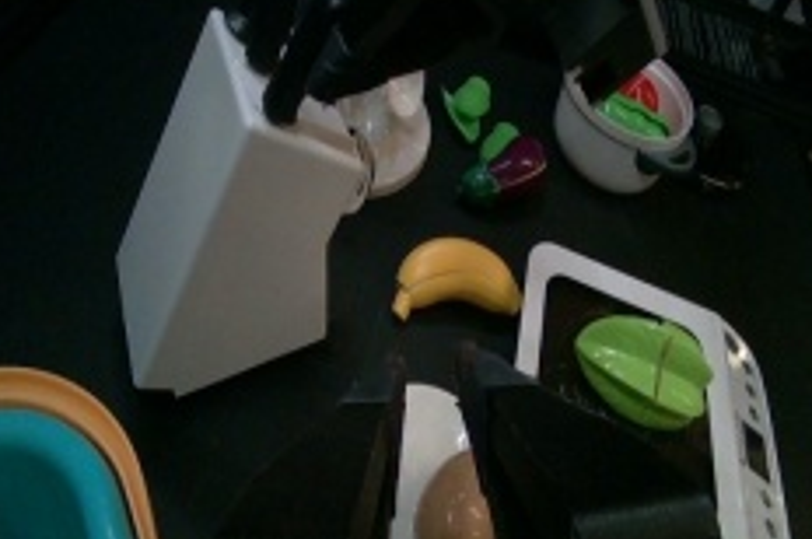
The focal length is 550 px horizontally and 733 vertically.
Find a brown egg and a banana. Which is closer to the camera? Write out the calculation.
Brown egg: at (453, 523), depth ≈ 26.9 cm
Banana: at (439, 271), depth ≈ 36.6 cm
Compare the depths: 26.9 < 36.6
Answer: brown egg
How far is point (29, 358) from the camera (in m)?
0.308
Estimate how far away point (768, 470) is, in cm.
34.3
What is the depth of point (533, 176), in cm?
43.0
